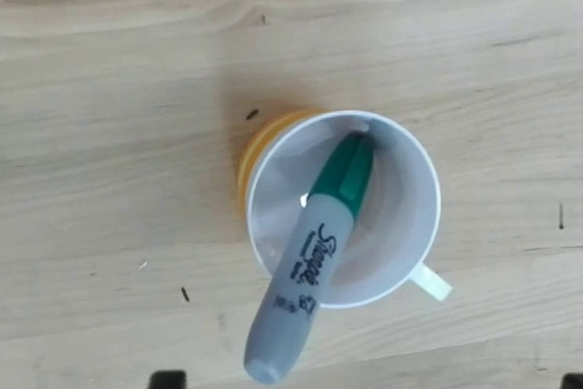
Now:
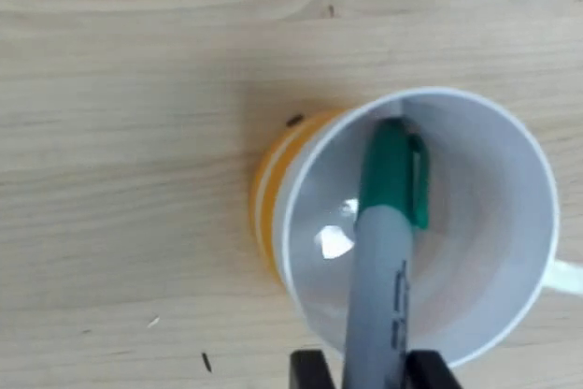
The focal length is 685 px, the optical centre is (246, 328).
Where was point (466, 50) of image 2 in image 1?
[373, 43]
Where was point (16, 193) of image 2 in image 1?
[34, 172]
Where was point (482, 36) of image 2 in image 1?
[384, 31]
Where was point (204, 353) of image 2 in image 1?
[183, 288]
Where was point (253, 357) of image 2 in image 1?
[221, 289]
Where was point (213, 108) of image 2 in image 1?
[177, 100]
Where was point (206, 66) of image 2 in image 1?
[170, 69]
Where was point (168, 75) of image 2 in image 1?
[142, 77]
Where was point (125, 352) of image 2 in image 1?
[123, 289]
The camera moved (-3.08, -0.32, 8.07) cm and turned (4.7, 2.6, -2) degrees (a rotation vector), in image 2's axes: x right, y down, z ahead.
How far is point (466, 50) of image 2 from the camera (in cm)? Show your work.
Same point in image 1: (373, 43)
Lens distortion: small
With the camera's turn undone = (373, 43) rotated by (-4.7, -2.6, 2) degrees = (346, 113)
Shift in x = 346 − 466 = -120 px
Pixels from centre = 346 − 246 = 100 px
Depth = (focal length × move right − pixels from centre × move ahead) / shift = (685 × (-3.08) − 100 × 8.07) / (-120) = (-2109.8 − 807) / (-120) = -2916.8 / (-120) = 24.3 cm
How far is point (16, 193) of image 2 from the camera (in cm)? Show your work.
Same point in image 1: (34, 172)
Lens distortion: small
With the camera's turn undone = (34, 172) rotated by (-4.7, -2.6, 2) degrees = (8, 220)
Shift in y = 220 − 193 = 27 px
Pixels from centre = 220 − 328 = -108 px
Depth = (focal length × move down − pixels from centre × move ahead) / shift = (685 × (-0.32) − (-108) × 8.07) / 27 = (-219.2 − (-871.56)) / 27 = 652.36 / 27 = 24.2 cm
